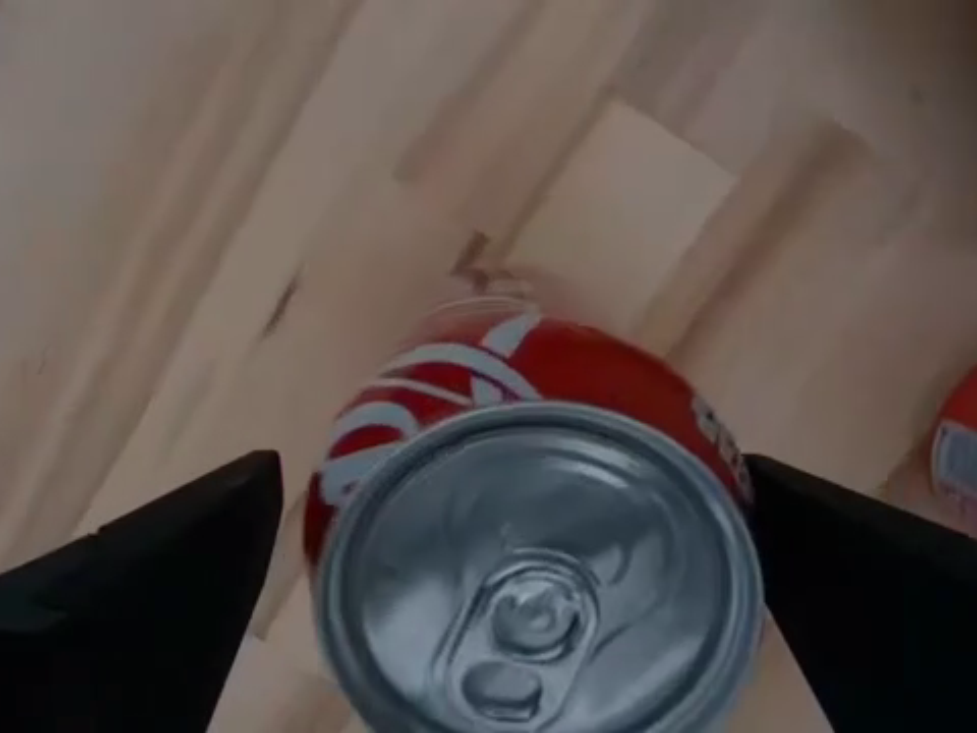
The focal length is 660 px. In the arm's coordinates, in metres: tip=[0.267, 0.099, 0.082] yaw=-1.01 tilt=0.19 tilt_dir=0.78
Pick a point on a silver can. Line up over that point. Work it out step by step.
Silver can: pixel (540, 603)
Going straight down, the gripper lands at: (512, 487)
Gap right in the image ≈ 0.003 m
Gap up in the image ≈ -0.005 m
Image right, in the arm's axes = (cos(yaw), sin(yaw)) = (cos(-1.01), sin(-1.01)) = (0.532, -0.847)
Image up, in the arm's axes = (-sin(yaw), cos(yaw)) = (0.847, 0.532)
Move = gap right × image right + gap up × image up = 0.003 × (0.532, -0.847) + (-0.005) × (0.847, 0.532) = (-0.003, -0.005) m
New position = tip + move = (0.267, 0.099) + (-0.003, -0.005) = (0.264, 0.094) m
Length of the move = √((-0.003)² + (-0.005)²) = 0.006 m
Lined up before the move (within 0.02 m)? 0.006 < 0.02, so yes
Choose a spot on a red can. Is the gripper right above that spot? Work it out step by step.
Red can: pixel (491, 355)
Going straight down, the gripper lands at: (512, 487)
Gap right in the image ≈ -0.003 m
Gap up in the image ≈ 0.025 m
Image right, in the arm's axes = (cos(yaw), sin(yaw)) = (cos(-1.01), sin(-1.01)) = (0.532, -0.847)
Image up, in the arm's axes = (-sin(yaw), cos(yaw)) = (0.847, 0.532)
Move = gap right × image right + gap up × image up = -0.003 × (0.532, -0.847) + 0.025 × (0.847, 0.532) = (0.020, 0.016) m
New position = tip + move = (0.267, 0.099) + (0.020, 0.016) = (0.287, 0.115) m
Length of the move = √(0.020² + 0.016²) = 0.026 m
Lined up (within 0.02 m)? 0.026 ≥ 0.02, so no
